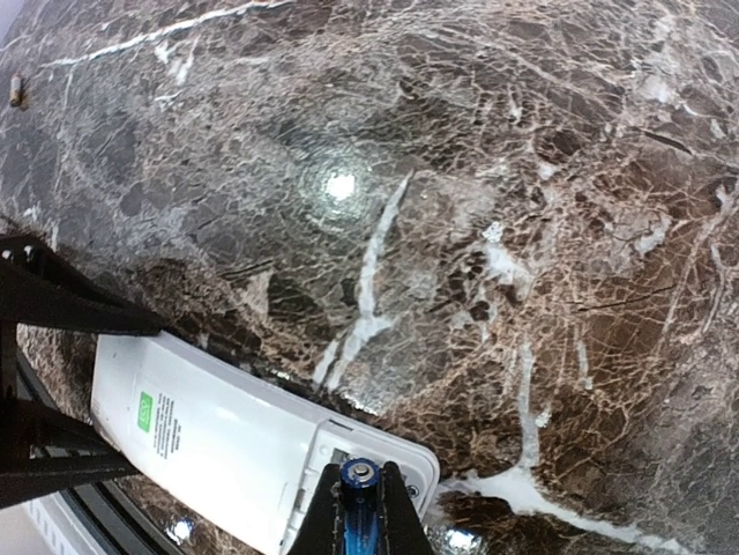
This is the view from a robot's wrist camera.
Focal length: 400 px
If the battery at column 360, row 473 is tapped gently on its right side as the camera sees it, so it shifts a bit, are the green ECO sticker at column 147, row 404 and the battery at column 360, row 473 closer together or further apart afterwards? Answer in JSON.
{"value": "closer together"}
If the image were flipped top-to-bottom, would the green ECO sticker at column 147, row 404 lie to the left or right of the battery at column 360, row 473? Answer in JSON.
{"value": "left"}
